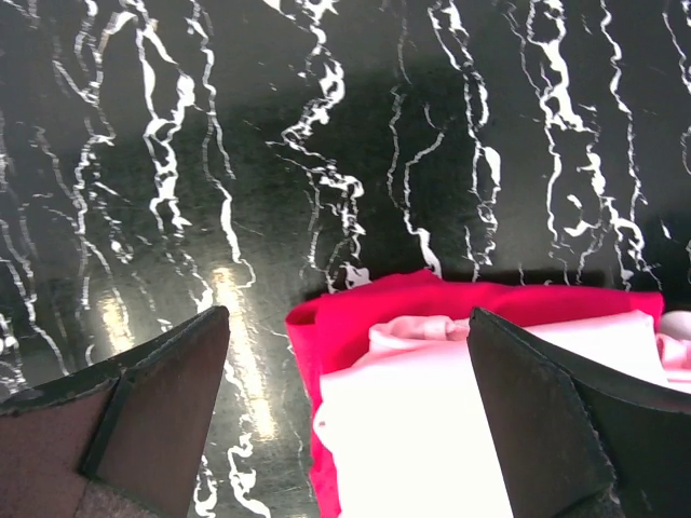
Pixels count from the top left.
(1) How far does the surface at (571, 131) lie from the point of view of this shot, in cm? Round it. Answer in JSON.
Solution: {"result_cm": 29}
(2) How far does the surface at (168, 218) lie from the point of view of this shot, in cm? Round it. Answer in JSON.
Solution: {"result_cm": 32}
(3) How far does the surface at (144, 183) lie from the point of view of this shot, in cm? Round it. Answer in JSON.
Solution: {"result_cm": 32}
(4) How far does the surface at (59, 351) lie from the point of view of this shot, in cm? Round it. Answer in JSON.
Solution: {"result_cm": 35}
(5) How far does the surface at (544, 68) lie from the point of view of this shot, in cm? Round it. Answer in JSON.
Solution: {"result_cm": 28}
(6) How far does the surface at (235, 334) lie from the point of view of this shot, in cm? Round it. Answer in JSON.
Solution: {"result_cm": 34}
